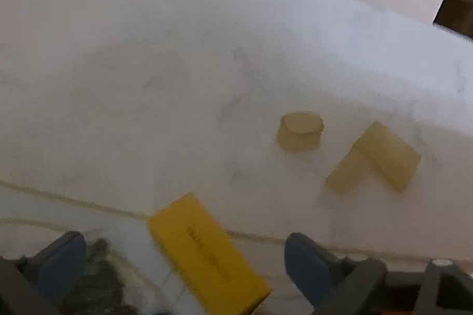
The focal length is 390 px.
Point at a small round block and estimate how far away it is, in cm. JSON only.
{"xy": [301, 131], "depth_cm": 25.6}
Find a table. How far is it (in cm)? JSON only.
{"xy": [91, 64], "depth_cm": 31.2}
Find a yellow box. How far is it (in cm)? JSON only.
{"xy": [210, 271], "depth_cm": 18.7}
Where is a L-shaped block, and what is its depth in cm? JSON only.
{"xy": [377, 160], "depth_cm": 25.1}
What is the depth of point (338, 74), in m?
0.309
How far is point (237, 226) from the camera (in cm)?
23.5
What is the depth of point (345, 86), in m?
0.302
